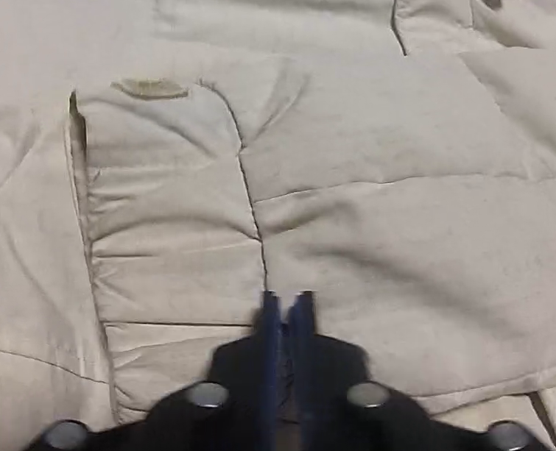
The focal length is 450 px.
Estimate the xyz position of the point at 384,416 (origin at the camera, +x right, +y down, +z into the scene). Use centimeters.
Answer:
(2.0, 3.6, 7.8)

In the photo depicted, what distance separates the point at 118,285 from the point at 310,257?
0.057m

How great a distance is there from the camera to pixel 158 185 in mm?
132

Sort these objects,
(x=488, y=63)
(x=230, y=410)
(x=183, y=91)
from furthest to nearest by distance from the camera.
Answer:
(x=488, y=63), (x=183, y=91), (x=230, y=410)

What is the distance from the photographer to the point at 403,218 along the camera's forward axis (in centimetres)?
13.7

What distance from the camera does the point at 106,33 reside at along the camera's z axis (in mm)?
175

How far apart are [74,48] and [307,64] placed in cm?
10.0

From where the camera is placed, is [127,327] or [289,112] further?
[289,112]

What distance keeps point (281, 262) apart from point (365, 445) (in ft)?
0.216

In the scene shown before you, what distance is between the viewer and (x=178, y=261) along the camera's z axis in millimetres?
127

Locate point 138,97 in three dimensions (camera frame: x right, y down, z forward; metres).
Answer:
(-0.046, -0.042, 0.139)

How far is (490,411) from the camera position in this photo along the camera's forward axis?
0.455ft

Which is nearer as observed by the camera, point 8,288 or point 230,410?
point 230,410

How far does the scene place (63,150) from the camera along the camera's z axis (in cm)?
14.7

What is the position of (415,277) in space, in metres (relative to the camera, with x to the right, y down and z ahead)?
(0.043, 0.017, 0.135)

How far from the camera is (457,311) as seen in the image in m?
0.134

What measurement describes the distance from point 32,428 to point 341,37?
213 mm

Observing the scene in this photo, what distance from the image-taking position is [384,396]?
0.084 meters

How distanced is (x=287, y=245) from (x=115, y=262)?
0.051m

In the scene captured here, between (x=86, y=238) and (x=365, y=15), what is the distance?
0.600ft

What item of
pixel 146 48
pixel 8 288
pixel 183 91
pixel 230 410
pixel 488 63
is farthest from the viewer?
pixel 488 63

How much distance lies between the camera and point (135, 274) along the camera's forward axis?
0.125 meters

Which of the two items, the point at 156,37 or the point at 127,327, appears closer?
the point at 127,327
